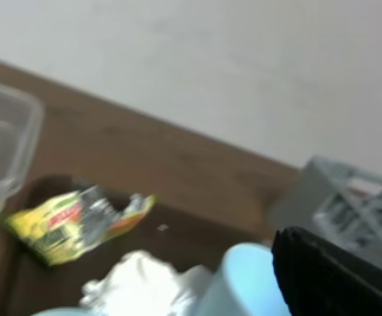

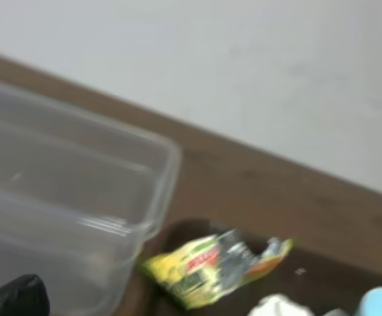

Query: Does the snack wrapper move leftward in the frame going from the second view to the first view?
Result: yes
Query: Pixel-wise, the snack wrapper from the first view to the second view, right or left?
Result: right
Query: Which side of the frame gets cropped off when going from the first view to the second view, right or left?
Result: right
